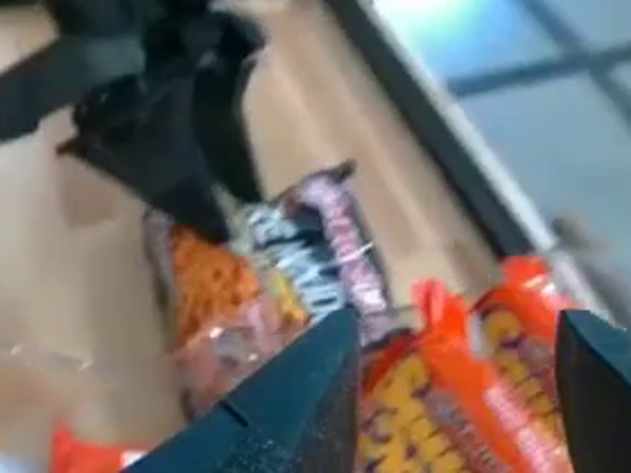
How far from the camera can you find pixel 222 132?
0.38m

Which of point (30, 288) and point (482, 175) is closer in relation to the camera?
point (30, 288)

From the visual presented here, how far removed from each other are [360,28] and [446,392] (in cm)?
33.8

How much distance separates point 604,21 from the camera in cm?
203.8

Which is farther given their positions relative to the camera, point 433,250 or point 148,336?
point 433,250

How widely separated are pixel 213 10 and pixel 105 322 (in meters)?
0.16

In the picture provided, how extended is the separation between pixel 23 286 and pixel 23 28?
0.683ft

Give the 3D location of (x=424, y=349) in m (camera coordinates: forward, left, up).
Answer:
(0.257, -0.038, -0.039)

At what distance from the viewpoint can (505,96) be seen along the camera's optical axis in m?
1.80

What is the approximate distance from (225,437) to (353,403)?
0.03 m

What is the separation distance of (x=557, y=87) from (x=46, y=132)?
1.62m

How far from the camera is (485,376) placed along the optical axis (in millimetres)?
244

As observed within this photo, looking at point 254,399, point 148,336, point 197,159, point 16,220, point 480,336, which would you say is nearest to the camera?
point 254,399

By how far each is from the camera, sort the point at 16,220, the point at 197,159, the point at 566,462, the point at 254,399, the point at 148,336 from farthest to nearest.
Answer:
the point at 16,220, the point at 148,336, the point at 197,159, the point at 566,462, the point at 254,399

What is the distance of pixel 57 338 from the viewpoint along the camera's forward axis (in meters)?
0.36

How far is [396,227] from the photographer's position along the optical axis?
1.383 ft

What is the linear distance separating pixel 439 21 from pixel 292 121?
161.2 centimetres

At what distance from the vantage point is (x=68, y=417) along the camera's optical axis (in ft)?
1.12

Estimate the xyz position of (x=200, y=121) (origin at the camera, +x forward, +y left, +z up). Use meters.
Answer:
(0.383, 0.056, 0.058)

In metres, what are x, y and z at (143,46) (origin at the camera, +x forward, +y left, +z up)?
(0.313, 0.069, 0.078)

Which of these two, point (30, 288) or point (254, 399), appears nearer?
point (254, 399)

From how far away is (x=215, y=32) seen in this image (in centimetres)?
37.8

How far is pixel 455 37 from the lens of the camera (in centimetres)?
192.6
